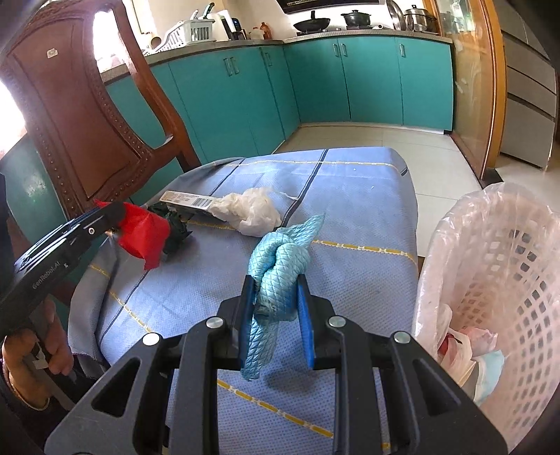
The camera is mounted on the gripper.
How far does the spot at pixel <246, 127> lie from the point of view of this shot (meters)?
Maybe 1.036 meters.

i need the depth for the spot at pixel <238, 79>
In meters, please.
About 0.891 meters from the camera.

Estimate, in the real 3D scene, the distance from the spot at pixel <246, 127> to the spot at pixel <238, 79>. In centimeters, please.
Straight line: 26.8 centimeters.

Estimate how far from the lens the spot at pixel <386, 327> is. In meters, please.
The depth is 0.127 meters.

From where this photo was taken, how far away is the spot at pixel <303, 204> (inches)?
Approximately 10.0 inches.

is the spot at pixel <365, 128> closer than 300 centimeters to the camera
yes

